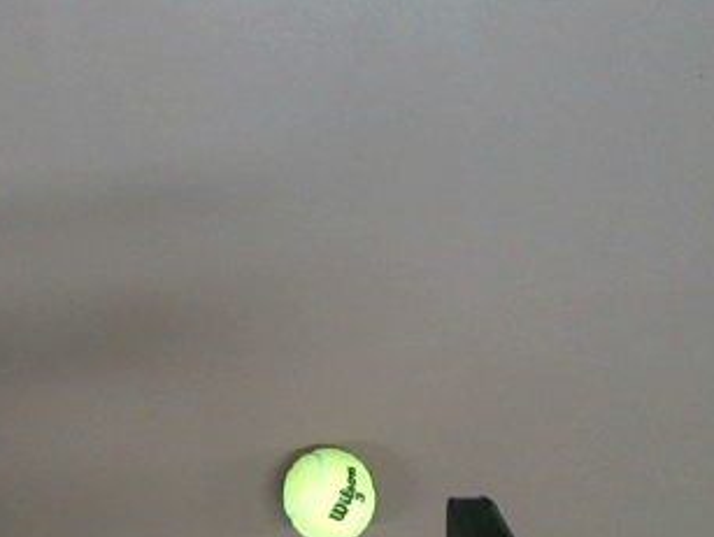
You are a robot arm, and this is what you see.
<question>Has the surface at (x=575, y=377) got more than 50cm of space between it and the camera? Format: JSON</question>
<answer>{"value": true}</answer>
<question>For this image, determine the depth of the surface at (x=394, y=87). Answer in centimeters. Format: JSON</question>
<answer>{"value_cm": 65.4}</answer>
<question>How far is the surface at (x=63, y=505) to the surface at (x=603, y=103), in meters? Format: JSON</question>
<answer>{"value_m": 0.516}</answer>
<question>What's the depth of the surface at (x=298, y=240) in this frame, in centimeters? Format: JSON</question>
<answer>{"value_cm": 67.6}</answer>
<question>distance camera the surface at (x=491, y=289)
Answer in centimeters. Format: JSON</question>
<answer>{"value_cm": 70.3}</answer>
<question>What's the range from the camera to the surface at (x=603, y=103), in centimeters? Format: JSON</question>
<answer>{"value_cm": 67.6}</answer>
